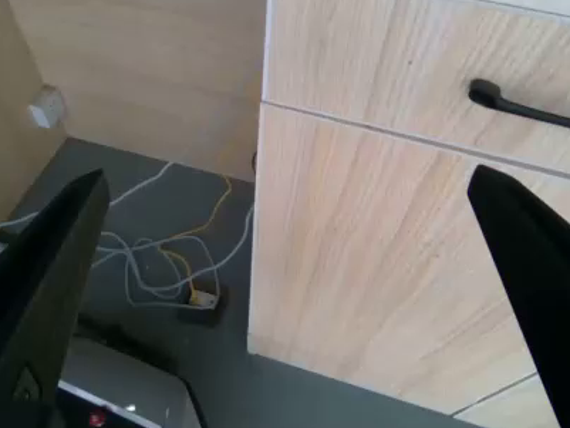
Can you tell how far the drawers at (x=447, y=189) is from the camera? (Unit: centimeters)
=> 49.0
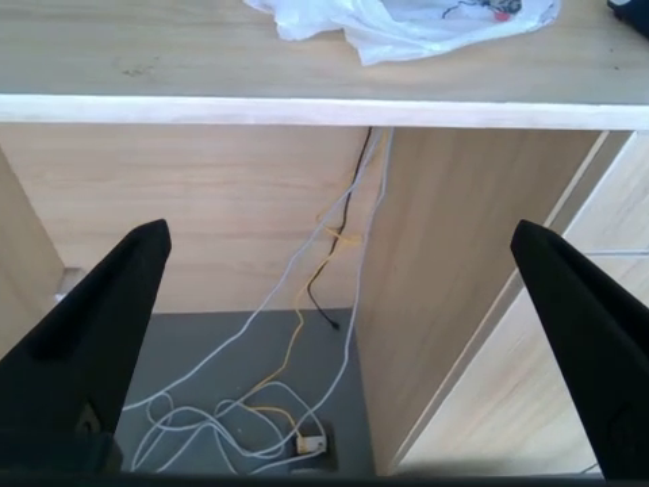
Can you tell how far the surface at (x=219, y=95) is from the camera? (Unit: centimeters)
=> 28.9
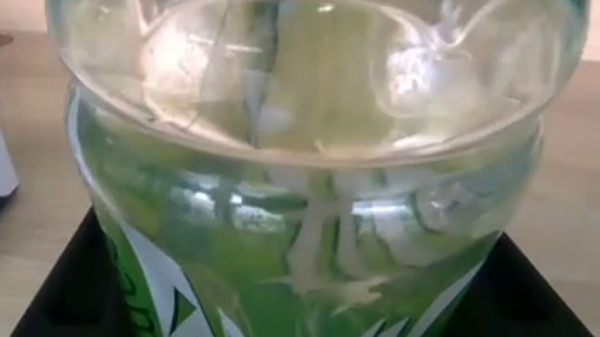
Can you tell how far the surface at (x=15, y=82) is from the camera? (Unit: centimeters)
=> 56.7
